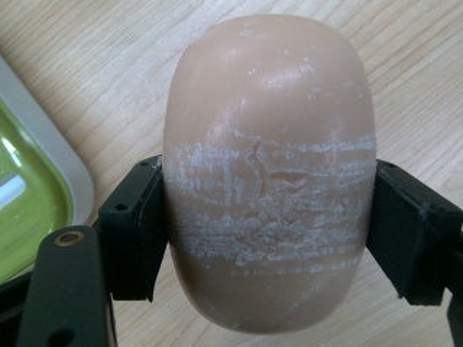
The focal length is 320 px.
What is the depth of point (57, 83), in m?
0.132
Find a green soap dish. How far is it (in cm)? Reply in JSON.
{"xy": [9, 185], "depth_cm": 13.6}
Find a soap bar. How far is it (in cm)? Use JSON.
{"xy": [271, 142], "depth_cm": 6.5}
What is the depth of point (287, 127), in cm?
6.4
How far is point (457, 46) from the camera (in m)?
0.127
